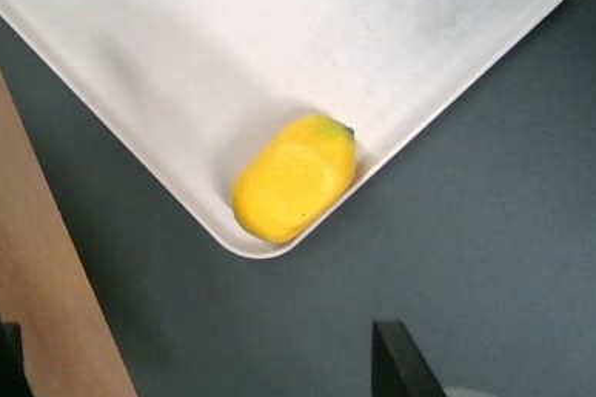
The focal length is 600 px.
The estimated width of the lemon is 4.7 centimetres.
